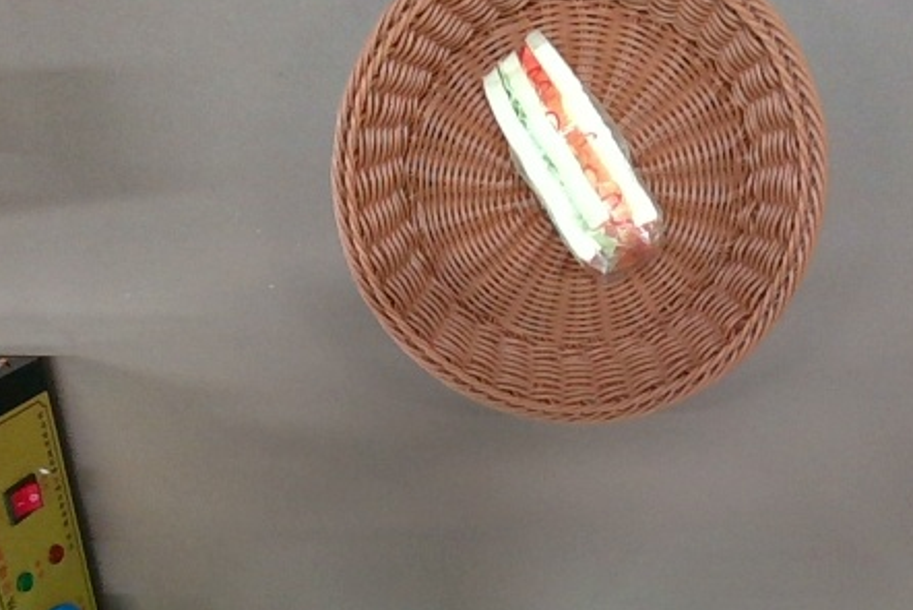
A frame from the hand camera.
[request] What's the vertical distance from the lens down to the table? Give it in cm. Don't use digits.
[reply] fifty-four centimetres
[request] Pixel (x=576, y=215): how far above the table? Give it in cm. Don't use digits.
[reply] twelve centimetres
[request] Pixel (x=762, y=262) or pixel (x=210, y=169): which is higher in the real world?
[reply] pixel (x=762, y=262)
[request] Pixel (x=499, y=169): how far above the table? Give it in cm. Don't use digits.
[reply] two centimetres
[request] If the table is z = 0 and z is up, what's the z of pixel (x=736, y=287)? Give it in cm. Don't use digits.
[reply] three centimetres
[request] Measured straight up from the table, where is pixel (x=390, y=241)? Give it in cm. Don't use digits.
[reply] three centimetres
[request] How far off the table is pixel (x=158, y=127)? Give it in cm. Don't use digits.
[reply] zero centimetres
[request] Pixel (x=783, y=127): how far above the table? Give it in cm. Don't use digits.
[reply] four centimetres
